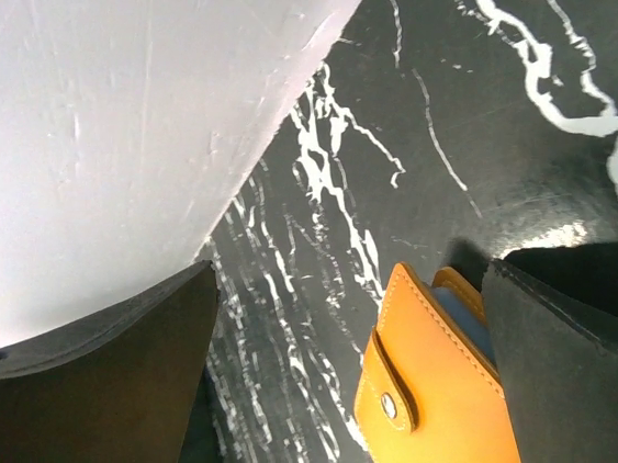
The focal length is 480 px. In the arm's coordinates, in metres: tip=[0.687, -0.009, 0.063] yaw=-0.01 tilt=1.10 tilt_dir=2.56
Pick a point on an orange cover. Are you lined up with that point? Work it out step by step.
Orange cover: pixel (430, 405)
Spot straight below the gripper: (448, 235)
Offset right in the image: about 0.020 m, ignoring height (the point only appears left of the landing spot because of the viewpoint)
Offset up in the image: about -0.051 m
Image right, in the arm's axes = (cos(yaw), sin(yaw)) = (cos(-0.01), sin(-0.01)) = (1.000, -0.010)
Image up, in the arm's axes = (-sin(yaw), cos(yaw)) = (0.010, 1.000)
Move = offset right * image right + offset up * image up = 0.020 * (1.000, -0.010) + (-0.051) * (0.010, 1.000) = (0.019, -0.051) m
Goal = tip + move = (0.687, -0.009) + (0.019, -0.051) = (0.706, -0.060) m
Length of the move = sqrt(0.019^2 + (-0.051)^2) = 0.054 m
Lined up (within 0.02 m)? 0.054 >= 0.02, so no
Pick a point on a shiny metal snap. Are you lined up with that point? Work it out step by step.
Shiny metal snap: pixel (388, 405)
Spot straight below the gripper: (448, 235)
Offset right in the image: about 0.001 m
Offset up in the image: about -0.064 m
Image right, in the arm's axes = (cos(yaw), sin(yaw)) = (cos(-0.01), sin(-0.01)) = (1.000, -0.010)
Image up, in the arm's axes = (-sin(yaw), cos(yaw)) = (0.010, 1.000)
Move = offset right * image right + offset up * image up = 0.001 * (1.000, -0.010) + (-0.064) * (0.010, 1.000) = (0.000, -0.064) m
Goal = tip + move = (0.687, -0.009) + (0.000, -0.064) = (0.687, -0.073) m
Length of the move = sqrt(0.000^2 + (-0.064)^2) = 0.064 m
Lined up (within 0.02 m)? 0.064 >= 0.02, so no
